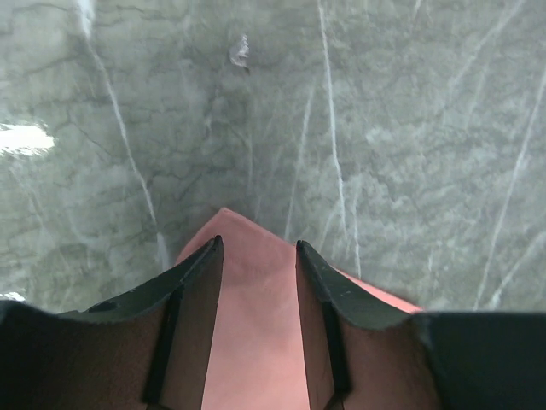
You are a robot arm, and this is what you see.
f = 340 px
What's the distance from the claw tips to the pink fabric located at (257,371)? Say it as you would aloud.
eight centimetres
